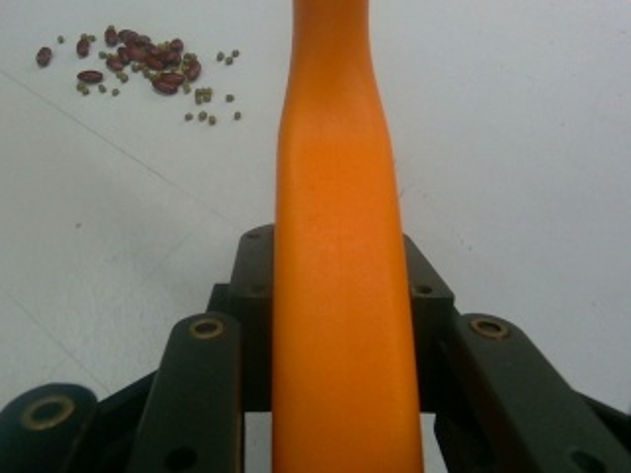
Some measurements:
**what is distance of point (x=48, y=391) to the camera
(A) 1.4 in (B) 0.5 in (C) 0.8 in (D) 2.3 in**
D

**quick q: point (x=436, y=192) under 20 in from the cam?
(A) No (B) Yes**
B

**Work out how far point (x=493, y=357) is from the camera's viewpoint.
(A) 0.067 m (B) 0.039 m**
A

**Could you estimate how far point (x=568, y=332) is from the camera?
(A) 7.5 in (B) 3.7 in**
A

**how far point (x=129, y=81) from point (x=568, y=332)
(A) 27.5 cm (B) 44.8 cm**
A

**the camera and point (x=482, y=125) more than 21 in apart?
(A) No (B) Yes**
A

